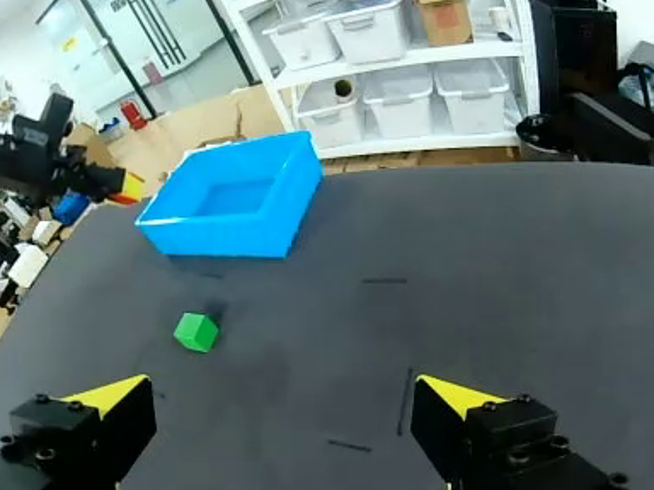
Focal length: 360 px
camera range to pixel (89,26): 289.7 centimeters
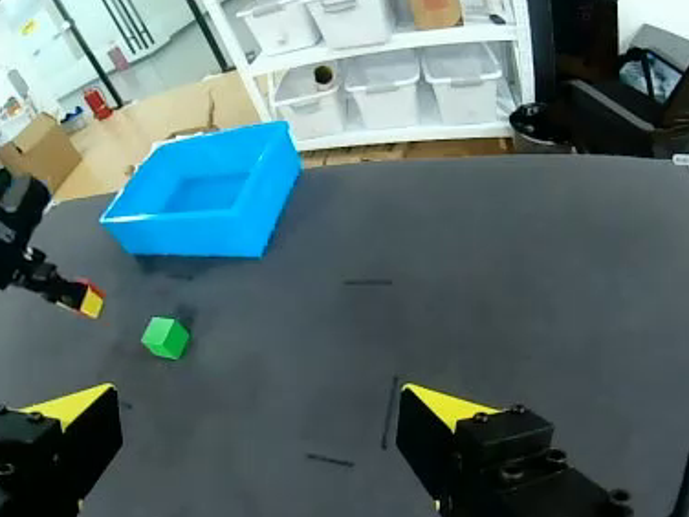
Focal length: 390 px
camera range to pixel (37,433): 5.5 centimeters
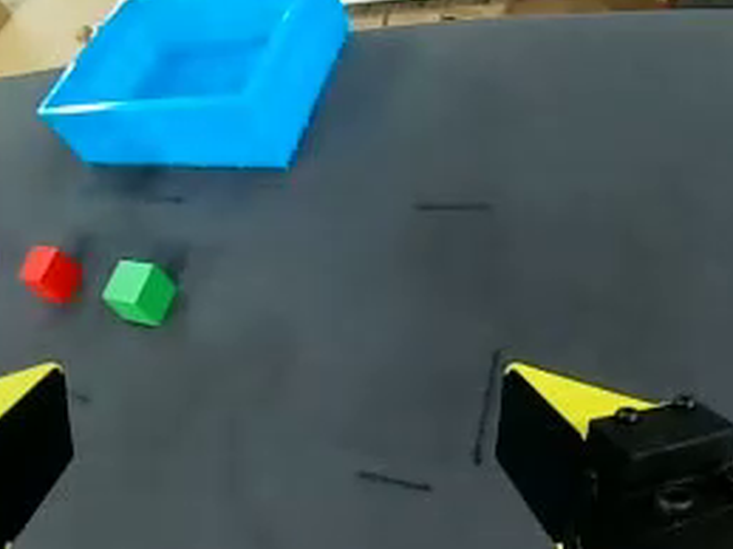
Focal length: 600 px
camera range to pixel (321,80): 43.8 centimeters
